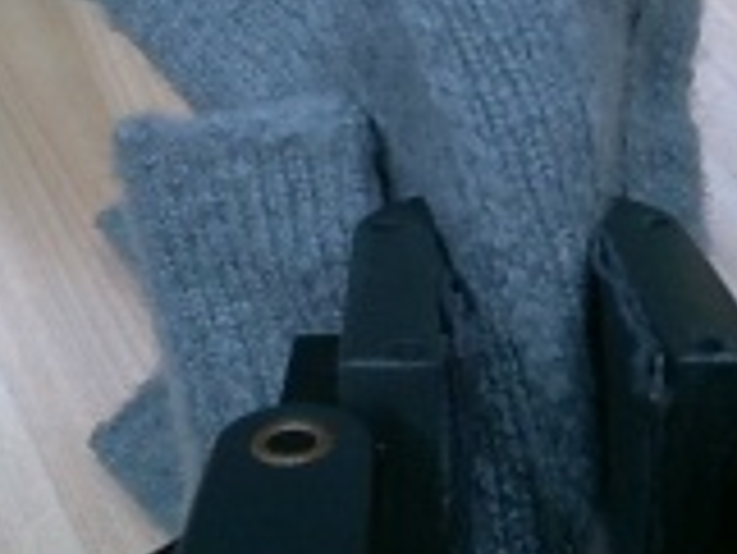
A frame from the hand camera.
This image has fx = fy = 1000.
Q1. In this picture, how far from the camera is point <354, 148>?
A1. 0.102 m

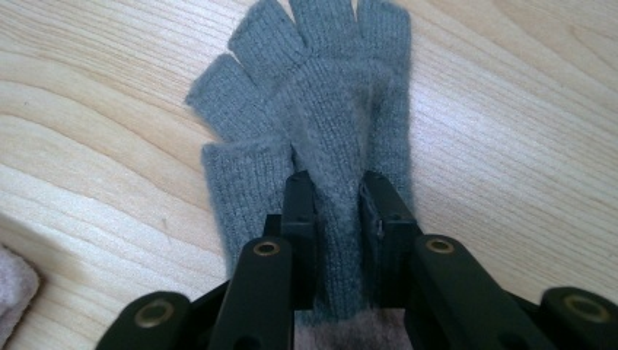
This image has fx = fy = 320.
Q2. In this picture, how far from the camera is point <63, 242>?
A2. 0.118 m

